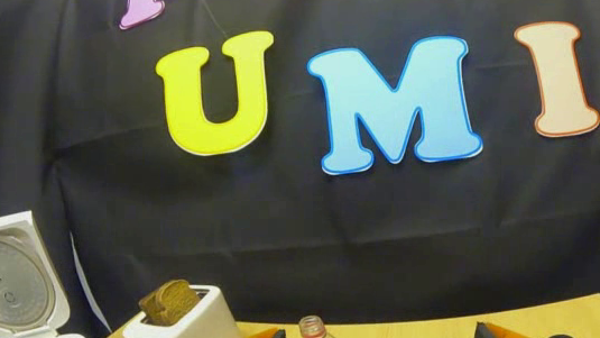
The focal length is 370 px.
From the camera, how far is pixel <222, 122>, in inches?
About 34.2 in.
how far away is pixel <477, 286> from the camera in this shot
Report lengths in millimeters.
700 mm or so.
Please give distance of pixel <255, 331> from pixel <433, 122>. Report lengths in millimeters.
They're about 656 mm apart.
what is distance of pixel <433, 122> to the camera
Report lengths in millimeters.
The camera is 723 mm from pixel <433, 122>.
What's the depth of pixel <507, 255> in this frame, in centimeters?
It's about 67.5 cm away.
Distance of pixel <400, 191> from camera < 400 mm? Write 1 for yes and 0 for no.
0
